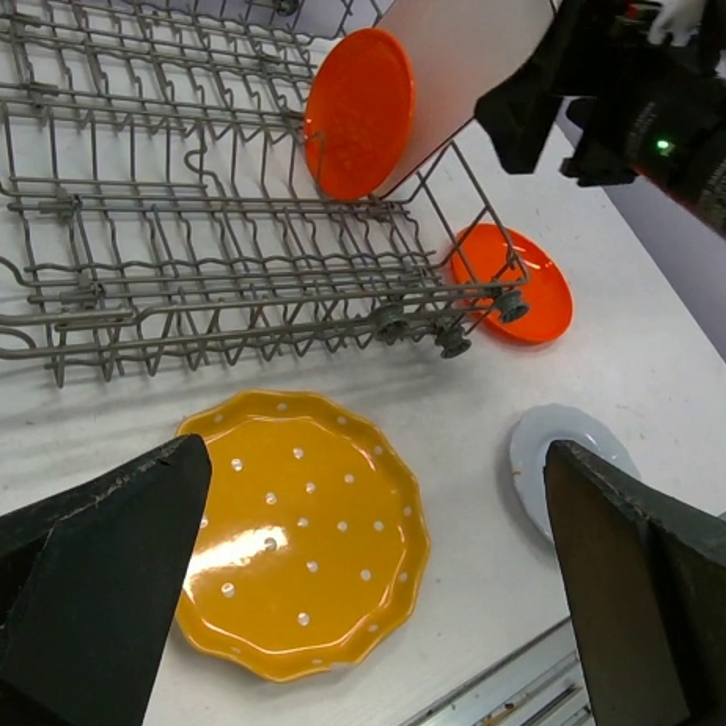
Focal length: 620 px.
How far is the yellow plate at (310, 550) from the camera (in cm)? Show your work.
Actual size ≈ 19.1 cm
Opposite edges: (301, 676), (304, 393)
Size in the image = √((304 − 301)² + (676 − 393)²) = 283 px
Depth = focal length × actual size ÷ size in the image = 620 × 19.1 ÷ 283 = 41.8 cm
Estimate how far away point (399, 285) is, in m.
0.590
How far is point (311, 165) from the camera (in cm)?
61.1
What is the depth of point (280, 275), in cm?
52.7
